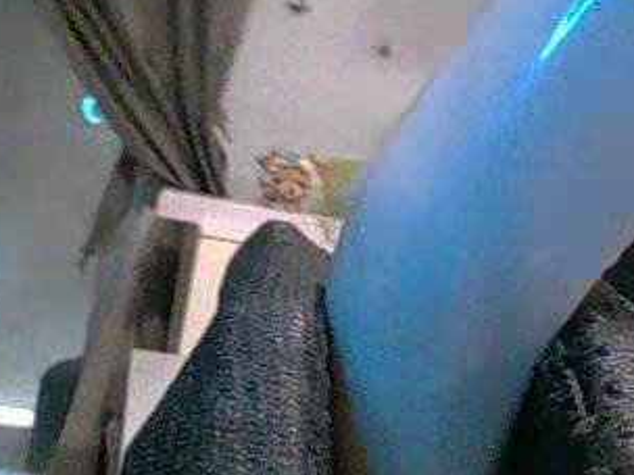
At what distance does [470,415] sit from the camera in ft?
0.240

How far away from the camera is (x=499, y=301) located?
0.070 metres

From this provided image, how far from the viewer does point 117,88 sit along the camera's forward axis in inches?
56.87

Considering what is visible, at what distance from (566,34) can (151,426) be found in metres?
0.045

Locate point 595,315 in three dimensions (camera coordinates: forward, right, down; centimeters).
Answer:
(7.3, 2.4, 0.7)

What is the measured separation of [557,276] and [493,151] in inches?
0.46

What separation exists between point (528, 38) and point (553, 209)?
14 millimetres

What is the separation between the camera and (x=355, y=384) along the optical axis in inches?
2.87

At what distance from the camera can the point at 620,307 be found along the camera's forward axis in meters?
0.078

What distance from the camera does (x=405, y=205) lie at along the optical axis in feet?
0.235

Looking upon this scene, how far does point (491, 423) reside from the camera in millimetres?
74

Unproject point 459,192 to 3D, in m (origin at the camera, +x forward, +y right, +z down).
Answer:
(0.069, 0.012, -0.004)

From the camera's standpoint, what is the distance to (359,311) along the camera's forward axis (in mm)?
73

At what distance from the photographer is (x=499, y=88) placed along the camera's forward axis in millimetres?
67

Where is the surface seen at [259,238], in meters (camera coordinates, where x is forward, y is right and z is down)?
(0.098, -0.007, 0.000)

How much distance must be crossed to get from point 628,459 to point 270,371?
2.7 cm

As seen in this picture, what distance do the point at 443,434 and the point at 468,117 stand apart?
0.027 meters
